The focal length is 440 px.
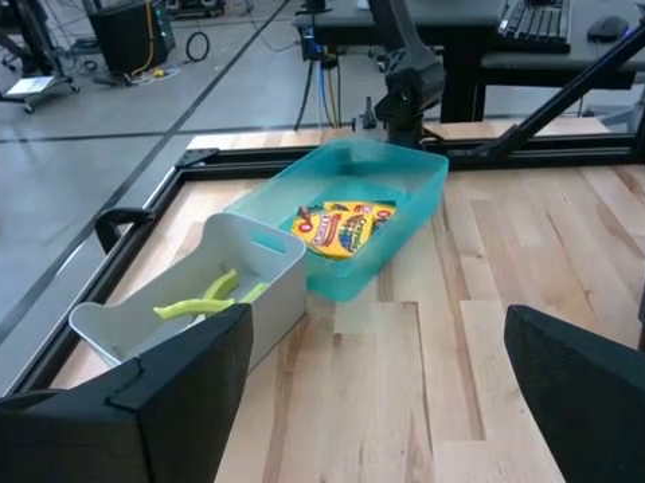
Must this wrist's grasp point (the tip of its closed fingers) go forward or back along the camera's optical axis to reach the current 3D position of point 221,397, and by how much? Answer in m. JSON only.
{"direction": "back", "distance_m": 0.022}

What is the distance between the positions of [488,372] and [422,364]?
0.06 metres

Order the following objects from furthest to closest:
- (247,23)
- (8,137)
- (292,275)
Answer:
(247,23) > (8,137) > (292,275)

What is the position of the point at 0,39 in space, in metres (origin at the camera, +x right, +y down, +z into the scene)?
(-2.651, -1.667, 3.674)

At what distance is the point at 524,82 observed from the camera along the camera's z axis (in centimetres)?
93.0

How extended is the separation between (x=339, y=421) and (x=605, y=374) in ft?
1.08

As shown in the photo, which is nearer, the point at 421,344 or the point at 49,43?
the point at 421,344

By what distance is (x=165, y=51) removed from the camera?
161.01 inches

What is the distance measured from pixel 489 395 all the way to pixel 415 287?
0.15 m

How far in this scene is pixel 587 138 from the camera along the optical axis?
687 mm

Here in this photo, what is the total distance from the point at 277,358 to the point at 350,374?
75mm

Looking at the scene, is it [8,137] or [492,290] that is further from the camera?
[8,137]

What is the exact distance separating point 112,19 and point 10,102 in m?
1.11

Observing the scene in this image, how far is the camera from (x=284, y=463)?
0.35 metres

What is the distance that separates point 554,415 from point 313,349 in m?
0.36

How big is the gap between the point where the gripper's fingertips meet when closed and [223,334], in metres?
0.04

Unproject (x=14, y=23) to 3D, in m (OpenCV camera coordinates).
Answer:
(-2.550, -1.806, 3.684)

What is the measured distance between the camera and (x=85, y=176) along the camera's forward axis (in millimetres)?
2613

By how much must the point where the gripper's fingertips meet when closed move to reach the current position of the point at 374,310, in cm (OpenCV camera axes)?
(4.2, 5.5, 36.0)

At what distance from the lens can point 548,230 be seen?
54.6cm

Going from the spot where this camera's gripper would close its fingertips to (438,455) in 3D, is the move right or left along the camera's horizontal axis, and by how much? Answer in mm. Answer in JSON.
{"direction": "right", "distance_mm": 78}

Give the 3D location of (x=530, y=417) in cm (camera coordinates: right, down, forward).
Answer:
(17.3, 14.8, 35.3)

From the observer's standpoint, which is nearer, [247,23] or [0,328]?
[0,328]

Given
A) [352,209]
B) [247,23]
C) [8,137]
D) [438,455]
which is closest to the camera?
[438,455]

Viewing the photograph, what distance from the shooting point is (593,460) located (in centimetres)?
7.3

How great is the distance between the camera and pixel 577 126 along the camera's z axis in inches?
30.68

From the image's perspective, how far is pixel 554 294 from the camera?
45.9 cm
